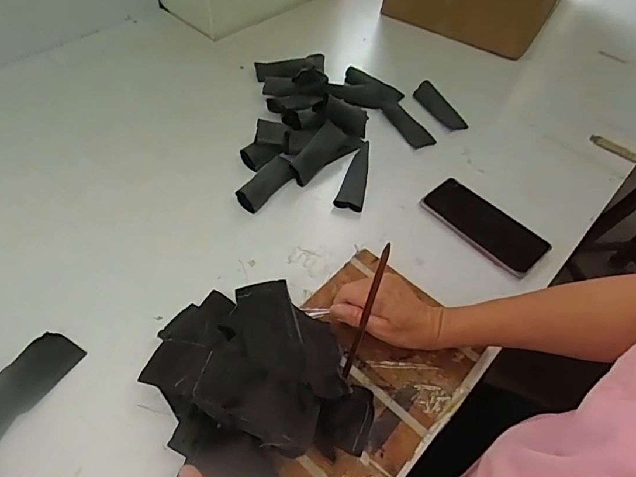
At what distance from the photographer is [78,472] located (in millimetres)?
391

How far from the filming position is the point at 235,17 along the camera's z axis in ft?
3.874

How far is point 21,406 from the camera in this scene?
1.364ft

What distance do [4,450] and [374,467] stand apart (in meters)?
0.342

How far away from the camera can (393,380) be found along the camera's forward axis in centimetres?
46.8

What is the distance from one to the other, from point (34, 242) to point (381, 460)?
18.55 inches

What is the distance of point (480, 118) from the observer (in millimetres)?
747

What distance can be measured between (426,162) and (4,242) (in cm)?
58.6

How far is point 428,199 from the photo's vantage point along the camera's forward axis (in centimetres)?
62.7

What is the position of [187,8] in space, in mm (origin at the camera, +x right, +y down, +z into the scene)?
(-255, -449, 853)

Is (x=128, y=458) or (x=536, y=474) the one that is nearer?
(x=536, y=474)

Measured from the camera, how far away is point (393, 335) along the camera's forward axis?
45.8 centimetres

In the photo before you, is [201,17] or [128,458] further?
[201,17]

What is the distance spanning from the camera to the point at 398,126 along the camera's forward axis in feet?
2.407

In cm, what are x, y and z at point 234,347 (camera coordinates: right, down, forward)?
(-8.0, 10.4, 42.1)

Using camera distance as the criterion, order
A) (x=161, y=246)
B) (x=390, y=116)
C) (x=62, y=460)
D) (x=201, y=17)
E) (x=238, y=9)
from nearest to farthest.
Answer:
(x=62, y=460) → (x=161, y=246) → (x=390, y=116) → (x=201, y=17) → (x=238, y=9)

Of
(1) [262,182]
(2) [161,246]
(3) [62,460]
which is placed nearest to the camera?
(3) [62,460]

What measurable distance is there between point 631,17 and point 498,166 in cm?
66.7

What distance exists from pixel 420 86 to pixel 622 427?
62.7 cm

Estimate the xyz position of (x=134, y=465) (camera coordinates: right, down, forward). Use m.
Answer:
(-0.168, 0.208, 0.398)

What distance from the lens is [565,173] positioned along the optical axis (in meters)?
0.719

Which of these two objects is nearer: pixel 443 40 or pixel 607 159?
pixel 607 159

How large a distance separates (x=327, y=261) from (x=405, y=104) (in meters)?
0.354
